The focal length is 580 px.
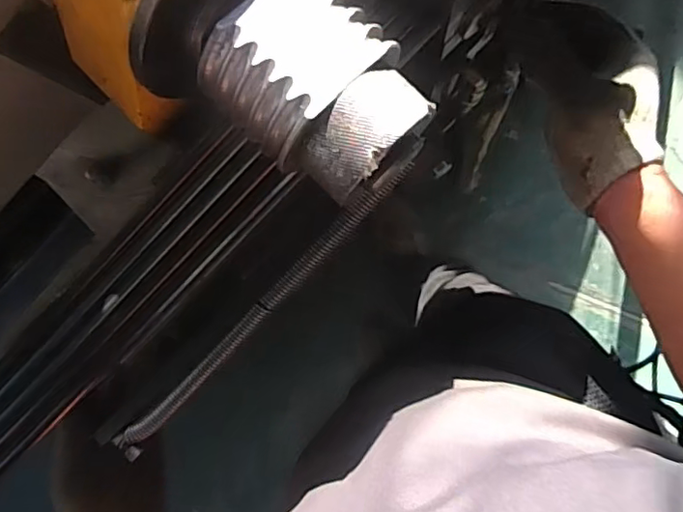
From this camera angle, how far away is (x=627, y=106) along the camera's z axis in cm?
40.8

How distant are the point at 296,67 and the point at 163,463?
0.427m

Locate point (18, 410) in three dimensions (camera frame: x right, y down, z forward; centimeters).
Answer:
(-21.9, 10.4, 37.8)

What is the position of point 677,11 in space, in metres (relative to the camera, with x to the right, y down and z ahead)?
(0.773, -0.567, 1.425)

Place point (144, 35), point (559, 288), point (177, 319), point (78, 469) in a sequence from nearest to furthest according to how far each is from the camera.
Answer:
point (144, 35) < point (177, 319) < point (78, 469) < point (559, 288)

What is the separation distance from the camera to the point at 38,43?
44.3 centimetres

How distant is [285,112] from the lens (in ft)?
0.923

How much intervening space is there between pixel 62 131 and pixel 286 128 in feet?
1.175

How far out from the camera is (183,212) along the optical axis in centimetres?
36.7

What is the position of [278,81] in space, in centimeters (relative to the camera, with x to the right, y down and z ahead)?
(-3.1, -8.3, 27.8)

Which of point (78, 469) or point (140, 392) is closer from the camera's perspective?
point (140, 392)

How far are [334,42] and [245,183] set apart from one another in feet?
0.372

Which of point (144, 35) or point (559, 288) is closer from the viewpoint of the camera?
point (144, 35)

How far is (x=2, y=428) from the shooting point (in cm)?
38.3

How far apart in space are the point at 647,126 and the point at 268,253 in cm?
27.1

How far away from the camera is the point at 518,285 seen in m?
1.489

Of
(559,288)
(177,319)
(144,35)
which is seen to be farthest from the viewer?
(559,288)

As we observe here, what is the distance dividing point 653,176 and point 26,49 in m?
0.471

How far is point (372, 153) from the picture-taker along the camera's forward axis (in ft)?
0.920

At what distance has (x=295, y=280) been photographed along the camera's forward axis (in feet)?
1.274

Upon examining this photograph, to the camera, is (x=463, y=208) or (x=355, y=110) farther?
(x=463, y=208)

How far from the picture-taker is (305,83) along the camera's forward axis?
10.88 inches

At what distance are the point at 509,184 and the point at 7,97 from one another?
3.813ft
